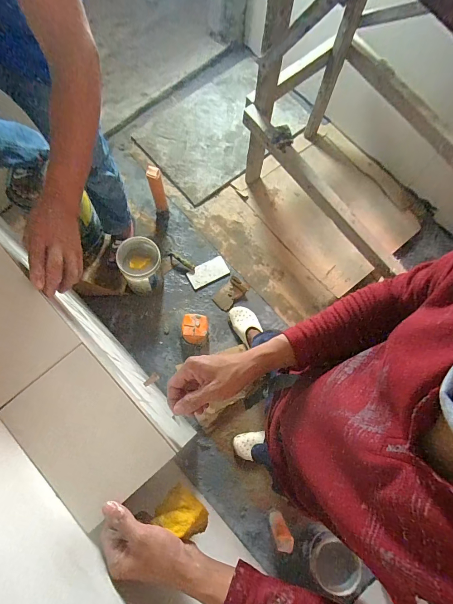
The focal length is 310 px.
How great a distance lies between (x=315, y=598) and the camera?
0.31m

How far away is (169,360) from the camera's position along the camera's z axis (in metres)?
1.36

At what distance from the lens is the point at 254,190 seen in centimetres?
173.3

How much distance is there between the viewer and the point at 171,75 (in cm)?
212.6

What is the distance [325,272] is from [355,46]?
86.7 cm

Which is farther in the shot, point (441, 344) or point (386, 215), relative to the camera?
point (386, 215)

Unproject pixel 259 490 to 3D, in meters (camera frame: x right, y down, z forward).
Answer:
(0.135, 0.792, 1.177)

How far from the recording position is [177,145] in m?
1.83

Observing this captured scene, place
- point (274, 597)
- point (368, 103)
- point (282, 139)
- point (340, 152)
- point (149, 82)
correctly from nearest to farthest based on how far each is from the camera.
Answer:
point (274, 597) → point (282, 139) → point (368, 103) → point (340, 152) → point (149, 82)

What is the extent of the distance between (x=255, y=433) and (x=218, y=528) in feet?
1.35

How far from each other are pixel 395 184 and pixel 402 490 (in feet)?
5.96

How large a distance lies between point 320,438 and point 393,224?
5.163 ft

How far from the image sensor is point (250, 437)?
1.24 metres

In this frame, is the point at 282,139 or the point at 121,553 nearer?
the point at 121,553

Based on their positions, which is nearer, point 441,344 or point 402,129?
point 441,344

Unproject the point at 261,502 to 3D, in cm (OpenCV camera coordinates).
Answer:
(14.2, 83.3, 115.5)

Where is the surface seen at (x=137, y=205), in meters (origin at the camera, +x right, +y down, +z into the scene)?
(-0.464, -0.459, 1.716)

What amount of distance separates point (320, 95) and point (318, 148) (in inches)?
8.42

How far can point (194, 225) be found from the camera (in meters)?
1.65

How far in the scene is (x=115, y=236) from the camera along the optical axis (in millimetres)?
1583

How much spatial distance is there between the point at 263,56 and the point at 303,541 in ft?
5.69

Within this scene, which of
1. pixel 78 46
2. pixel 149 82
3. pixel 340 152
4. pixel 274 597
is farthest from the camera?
pixel 149 82

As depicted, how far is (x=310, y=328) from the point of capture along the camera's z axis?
438 mm
